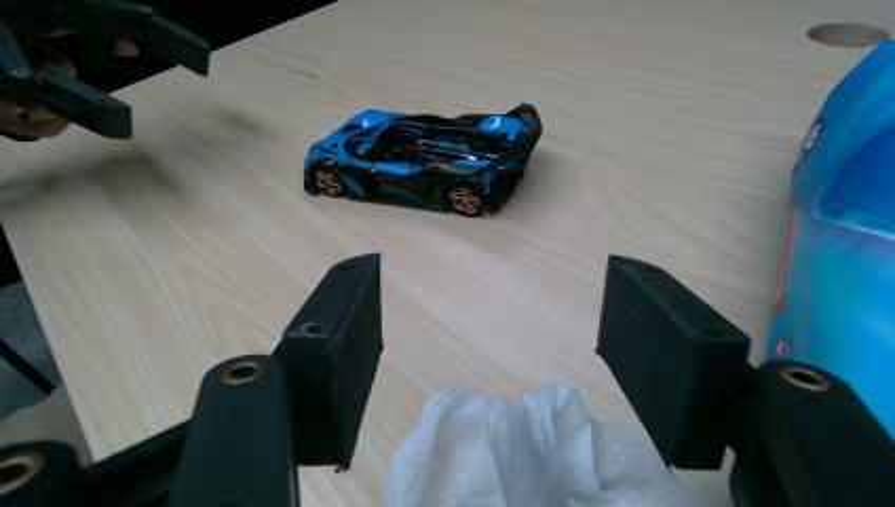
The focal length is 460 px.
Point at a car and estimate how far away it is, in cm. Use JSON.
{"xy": [433, 163], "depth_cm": 24.9}
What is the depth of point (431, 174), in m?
0.245
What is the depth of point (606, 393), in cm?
16.7
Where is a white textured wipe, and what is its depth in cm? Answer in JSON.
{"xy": [492, 451], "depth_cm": 13.2}
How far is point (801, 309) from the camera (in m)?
0.127
